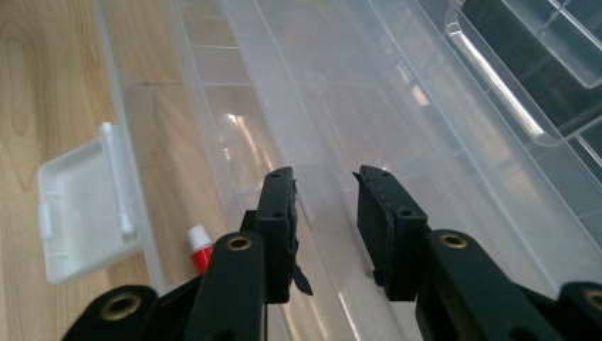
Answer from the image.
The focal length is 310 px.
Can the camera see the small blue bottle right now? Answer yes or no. No.
Find a white cap. Give the pixel, then the depth in mm. (Use "skip" if it's out of view.) (x=196, y=236), 232mm
